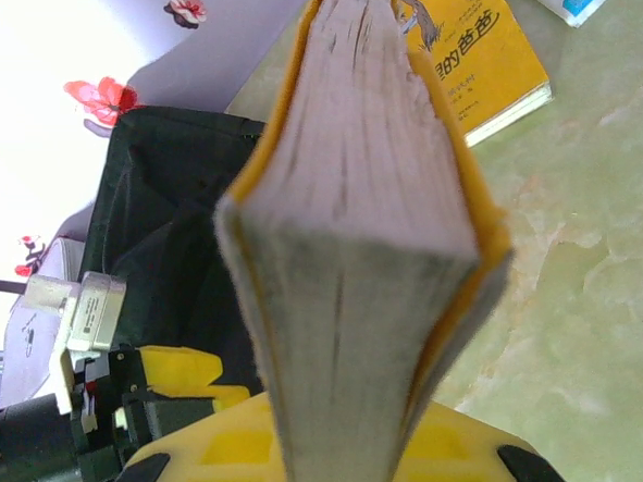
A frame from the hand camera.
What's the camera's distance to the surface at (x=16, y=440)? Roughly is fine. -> approx. 9 inches
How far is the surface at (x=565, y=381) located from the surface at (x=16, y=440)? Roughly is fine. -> approx. 12 inches
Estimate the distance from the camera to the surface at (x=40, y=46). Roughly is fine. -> approx. 18 inches
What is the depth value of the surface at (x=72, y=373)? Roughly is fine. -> approx. 10 inches
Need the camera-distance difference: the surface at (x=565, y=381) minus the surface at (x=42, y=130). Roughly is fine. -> approx. -11 inches
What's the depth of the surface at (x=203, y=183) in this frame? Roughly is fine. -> approx. 16 inches
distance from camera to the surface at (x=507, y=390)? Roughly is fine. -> approx. 10 inches
